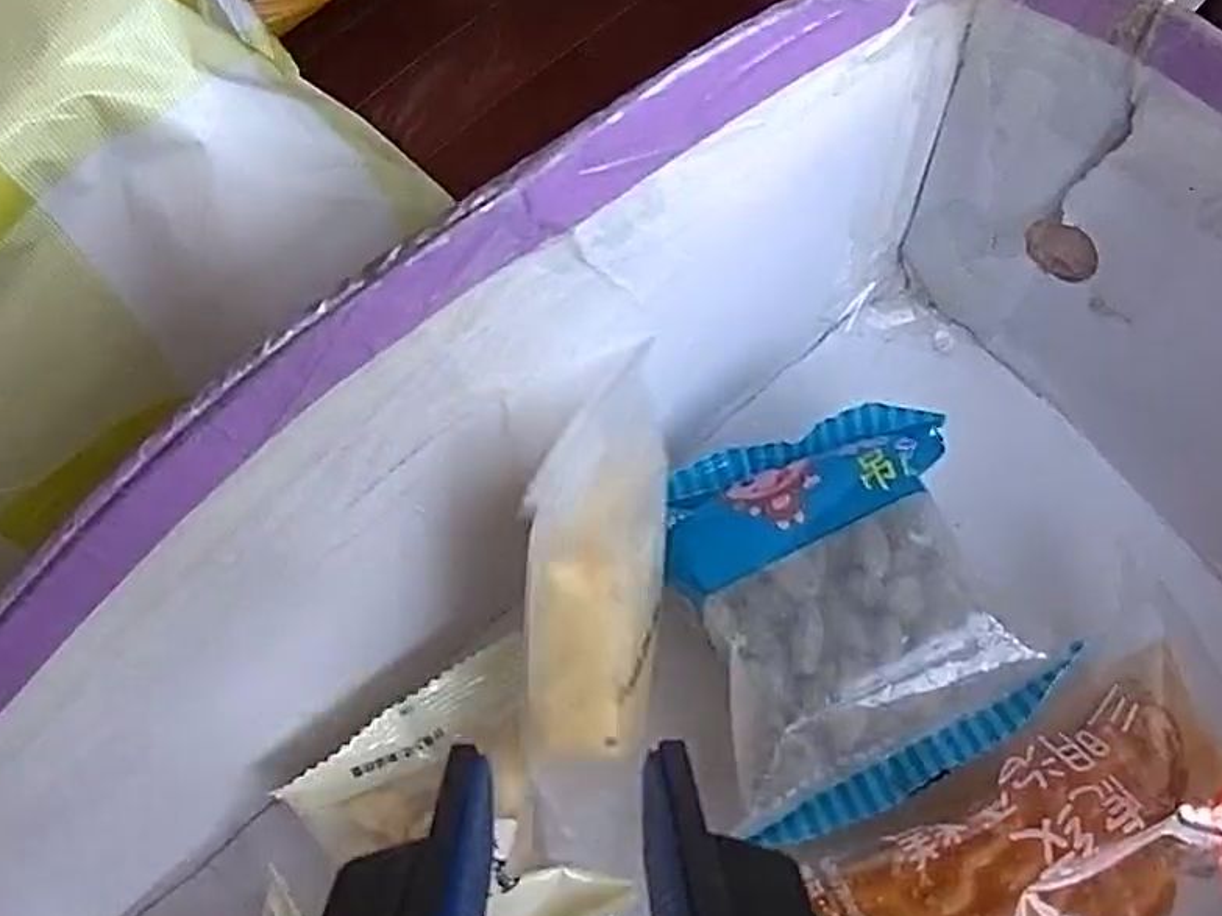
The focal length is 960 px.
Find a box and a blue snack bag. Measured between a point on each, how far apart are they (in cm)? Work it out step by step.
Box: at (977, 178), depth ≈ 18.4 cm
Blue snack bag: at (812, 551), depth ≈ 17.7 cm
Difference across the image ≈ 9.1 cm
Depth difference = 18.4 − 17.7 = 0.7 cm
Straight-line distance = √(difference across the image² + depth difference²) = √(9.1² + 0.7²) = 9.1 cm
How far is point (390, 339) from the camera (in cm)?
12.9
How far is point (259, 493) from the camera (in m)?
0.135
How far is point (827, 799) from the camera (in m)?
0.175
